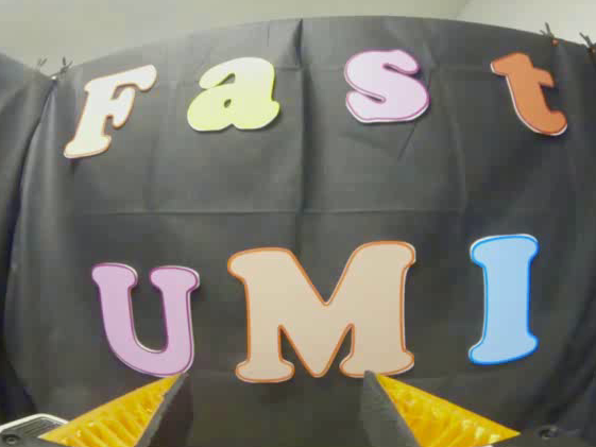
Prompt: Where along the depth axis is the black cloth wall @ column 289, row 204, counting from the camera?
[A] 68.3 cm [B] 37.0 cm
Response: A

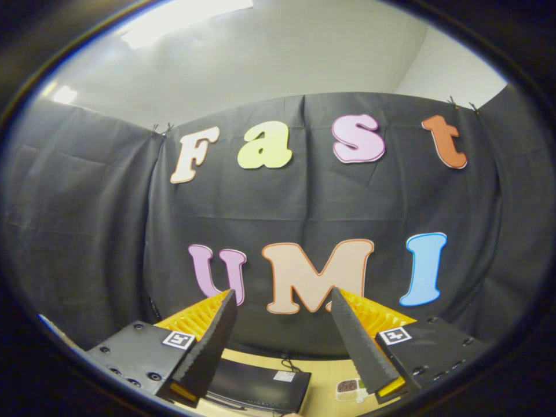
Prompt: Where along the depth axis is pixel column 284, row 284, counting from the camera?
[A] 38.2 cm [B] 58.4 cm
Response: B

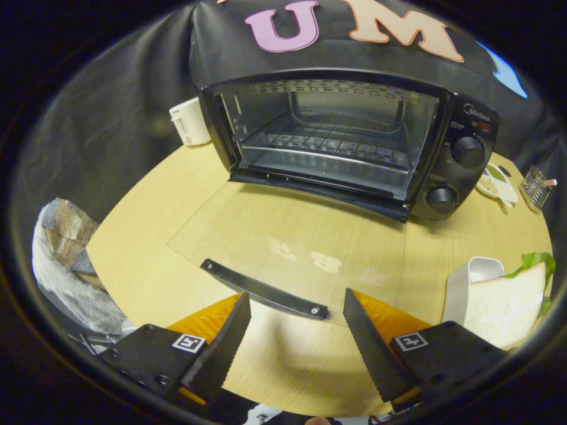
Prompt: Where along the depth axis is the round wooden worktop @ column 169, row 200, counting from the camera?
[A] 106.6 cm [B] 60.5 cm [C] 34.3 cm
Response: C

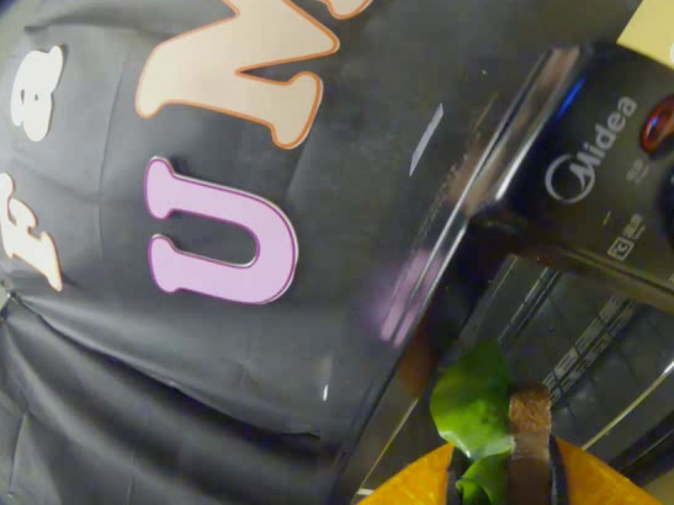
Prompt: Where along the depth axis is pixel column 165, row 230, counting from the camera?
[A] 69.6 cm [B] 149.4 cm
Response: A

